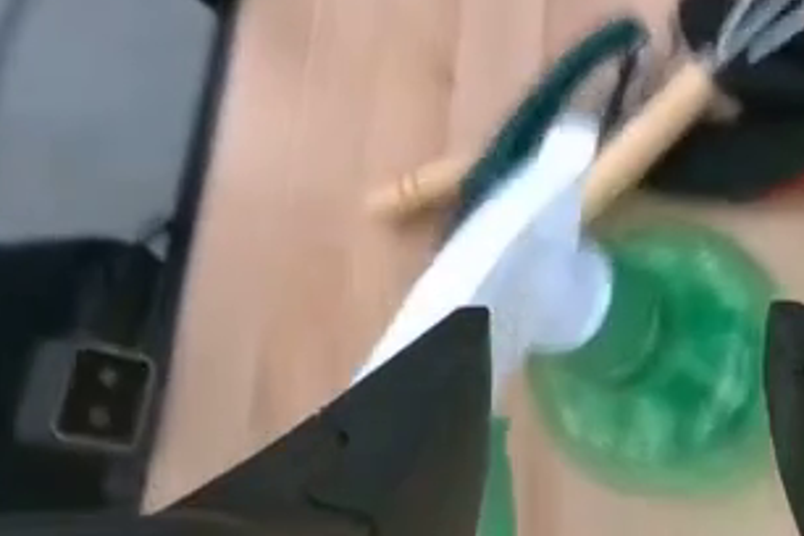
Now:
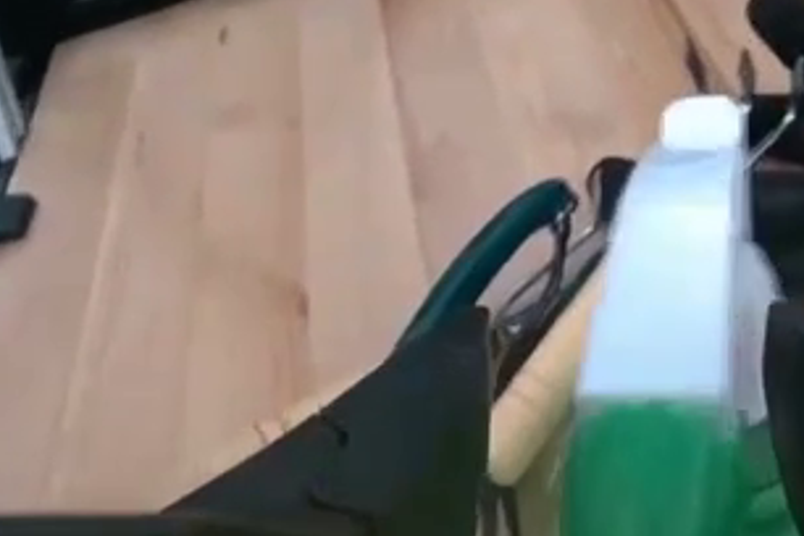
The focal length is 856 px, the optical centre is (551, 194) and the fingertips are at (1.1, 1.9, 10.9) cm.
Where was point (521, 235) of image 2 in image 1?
[589, 65]
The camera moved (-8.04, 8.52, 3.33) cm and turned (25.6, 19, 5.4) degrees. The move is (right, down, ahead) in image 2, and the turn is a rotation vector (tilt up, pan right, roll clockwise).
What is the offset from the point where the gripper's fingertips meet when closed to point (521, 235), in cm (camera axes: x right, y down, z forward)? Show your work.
Match in image 1: (589, 65)
Lens distortion: small
With the camera's turn undone = (589, 65) rotated by (-25.6, -19, -5.4) degrees = (295, 474)
Disparity in y = 474 − 235 = 239 px
Pixels from centre = 474 − 194 = 280 px
Depth = (focal length × move down − pixels from centre × move ahead) / disparity = (856 × 8.52 − 280 × 3.33) / 239 = (7293.12 − 932.4) / 239 = 6360.72 / 239 = 26.6 cm
Right of the camera = (x − centre x) × depth / focal length = (521 − 551) × 26.6 / 856 = -0.9 cm
Down from the camera = (y − centre y) × depth / focal length = (235 − 194) × 26.6 / 856 = 1.3 cm
Offset = (right, down, depth) − fingertips = (-0.9, 1.3, 26.6) − (1.1, 1.9, 10.9) = (-2.0, -0.6, 15.7) cm
Between the fingers? no
